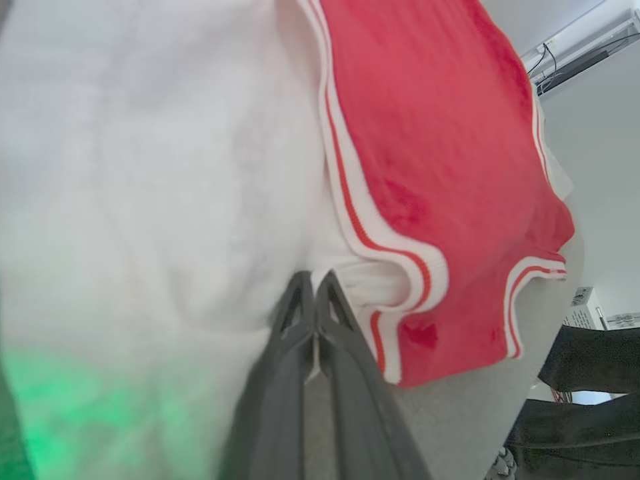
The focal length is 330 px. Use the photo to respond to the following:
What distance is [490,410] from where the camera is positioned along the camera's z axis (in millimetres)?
181

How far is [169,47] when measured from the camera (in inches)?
3.37

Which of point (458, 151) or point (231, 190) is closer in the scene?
point (231, 190)

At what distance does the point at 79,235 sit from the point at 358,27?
0.458 ft

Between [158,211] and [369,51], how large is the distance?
0.118 metres

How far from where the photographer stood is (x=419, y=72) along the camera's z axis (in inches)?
6.56

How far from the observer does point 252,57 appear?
10.3cm

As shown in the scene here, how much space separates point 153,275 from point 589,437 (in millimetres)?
762

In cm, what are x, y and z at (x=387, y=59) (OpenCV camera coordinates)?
(3.1, -8.5, 15.1)

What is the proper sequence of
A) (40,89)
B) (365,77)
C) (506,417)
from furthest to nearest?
(506,417)
(365,77)
(40,89)

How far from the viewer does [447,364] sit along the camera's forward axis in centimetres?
15.2

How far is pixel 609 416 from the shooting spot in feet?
1.790

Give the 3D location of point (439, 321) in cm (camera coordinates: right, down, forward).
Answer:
(5.3, 3.6, 14.8)

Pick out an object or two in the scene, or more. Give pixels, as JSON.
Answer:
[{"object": "sleeve", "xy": [143, 166]}]

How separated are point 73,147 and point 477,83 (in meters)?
0.223

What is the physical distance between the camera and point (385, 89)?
145 mm

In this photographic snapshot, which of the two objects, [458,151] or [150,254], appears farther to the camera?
[458,151]

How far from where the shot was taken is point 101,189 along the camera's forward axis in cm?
6.9
